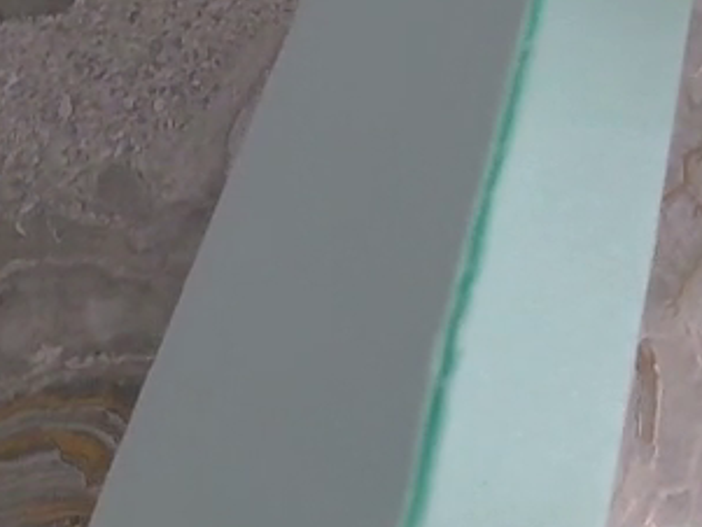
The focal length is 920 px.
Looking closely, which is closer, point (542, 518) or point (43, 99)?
point (542, 518)

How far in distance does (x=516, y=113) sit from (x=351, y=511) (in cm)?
3.8

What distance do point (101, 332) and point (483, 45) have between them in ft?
0.37

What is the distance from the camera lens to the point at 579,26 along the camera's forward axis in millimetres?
94

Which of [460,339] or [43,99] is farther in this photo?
[43,99]

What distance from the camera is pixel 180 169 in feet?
0.66

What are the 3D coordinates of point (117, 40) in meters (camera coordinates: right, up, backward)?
(-0.054, 0.051, -0.210)

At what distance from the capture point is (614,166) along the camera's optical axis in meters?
0.09

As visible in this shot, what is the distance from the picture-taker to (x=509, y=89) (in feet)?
0.28

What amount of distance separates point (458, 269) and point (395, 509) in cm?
2.1

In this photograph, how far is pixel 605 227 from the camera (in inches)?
3.47

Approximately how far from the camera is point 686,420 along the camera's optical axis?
20.8 centimetres

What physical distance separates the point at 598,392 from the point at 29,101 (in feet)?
0.51

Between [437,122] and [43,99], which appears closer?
[437,122]

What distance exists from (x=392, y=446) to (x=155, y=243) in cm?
12.6

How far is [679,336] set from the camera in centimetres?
21.7

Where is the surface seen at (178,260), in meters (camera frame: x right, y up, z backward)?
(-0.037, 0.001, -0.192)

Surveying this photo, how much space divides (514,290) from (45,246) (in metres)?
0.13

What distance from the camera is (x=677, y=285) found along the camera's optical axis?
223 mm

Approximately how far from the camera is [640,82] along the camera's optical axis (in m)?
0.10

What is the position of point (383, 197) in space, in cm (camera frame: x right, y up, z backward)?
(0.3, 0.6, -8.9)
